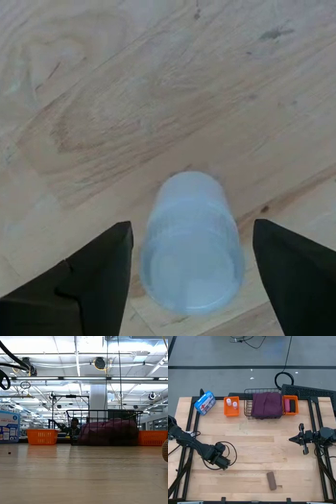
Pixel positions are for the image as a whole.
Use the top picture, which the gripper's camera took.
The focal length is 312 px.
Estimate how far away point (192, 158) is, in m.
0.152
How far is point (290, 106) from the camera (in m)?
0.140
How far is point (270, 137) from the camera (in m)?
0.145
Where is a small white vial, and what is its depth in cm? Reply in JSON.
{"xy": [190, 244], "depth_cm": 9.8}
